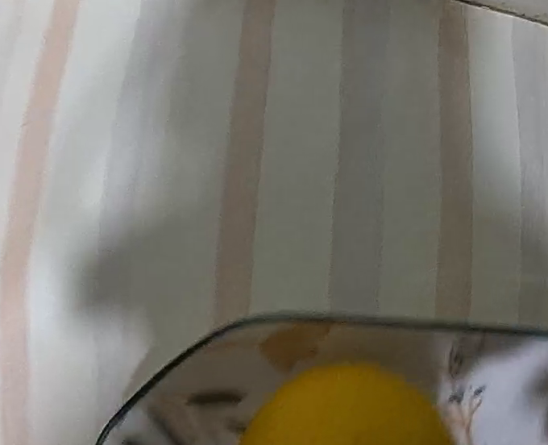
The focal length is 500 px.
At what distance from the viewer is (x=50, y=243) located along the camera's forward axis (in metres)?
0.165

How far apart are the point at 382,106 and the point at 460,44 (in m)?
0.048

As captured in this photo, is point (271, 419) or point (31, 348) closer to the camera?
point (271, 419)

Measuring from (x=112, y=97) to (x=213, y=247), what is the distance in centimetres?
7.0

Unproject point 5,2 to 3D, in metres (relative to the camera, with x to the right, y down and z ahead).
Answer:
(-0.119, -0.104, 0.183)

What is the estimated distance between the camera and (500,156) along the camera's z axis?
17.7cm

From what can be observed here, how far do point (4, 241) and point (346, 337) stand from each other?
0.418 feet

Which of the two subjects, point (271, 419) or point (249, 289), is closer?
point (271, 419)

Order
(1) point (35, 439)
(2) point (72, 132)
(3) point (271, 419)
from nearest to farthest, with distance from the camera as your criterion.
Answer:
(3) point (271, 419) → (1) point (35, 439) → (2) point (72, 132)

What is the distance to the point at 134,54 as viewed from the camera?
17.9cm

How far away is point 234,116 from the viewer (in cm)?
17.5

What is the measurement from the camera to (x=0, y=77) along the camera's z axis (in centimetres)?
17.6

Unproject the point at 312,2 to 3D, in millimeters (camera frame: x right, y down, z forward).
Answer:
(14, -89, 185)

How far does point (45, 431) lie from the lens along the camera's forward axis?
152 mm

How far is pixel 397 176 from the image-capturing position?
0.174 metres

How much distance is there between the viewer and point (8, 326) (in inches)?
6.25

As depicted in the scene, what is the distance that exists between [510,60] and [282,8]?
0.096 metres

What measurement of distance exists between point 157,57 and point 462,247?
134 mm

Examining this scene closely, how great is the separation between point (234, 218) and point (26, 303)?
81 millimetres

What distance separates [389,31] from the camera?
18.5cm

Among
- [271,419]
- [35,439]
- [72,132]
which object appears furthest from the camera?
[72,132]

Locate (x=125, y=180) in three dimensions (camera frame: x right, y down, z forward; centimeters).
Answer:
(-5.2, -1.6, 17.0)

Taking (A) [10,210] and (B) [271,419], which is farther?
(A) [10,210]
